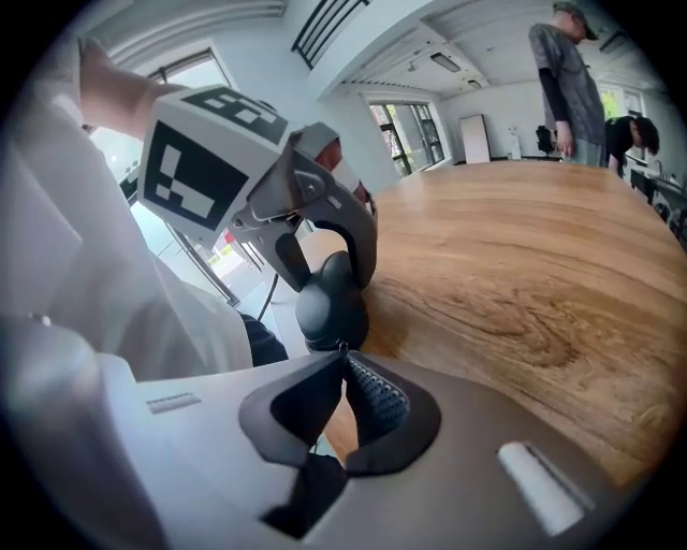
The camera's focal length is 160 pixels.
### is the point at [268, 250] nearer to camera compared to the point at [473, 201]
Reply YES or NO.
YES.

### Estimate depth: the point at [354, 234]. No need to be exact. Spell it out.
Twelve centimetres.

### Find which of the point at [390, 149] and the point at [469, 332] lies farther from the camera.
The point at [390, 149].

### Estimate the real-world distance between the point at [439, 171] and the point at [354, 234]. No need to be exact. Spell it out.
Seventy-eight centimetres.

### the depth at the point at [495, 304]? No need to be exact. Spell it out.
Twelve centimetres.

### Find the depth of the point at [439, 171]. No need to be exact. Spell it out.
Sixty-one centimetres.

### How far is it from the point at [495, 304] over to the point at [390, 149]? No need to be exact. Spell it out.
Four hundred nine centimetres.

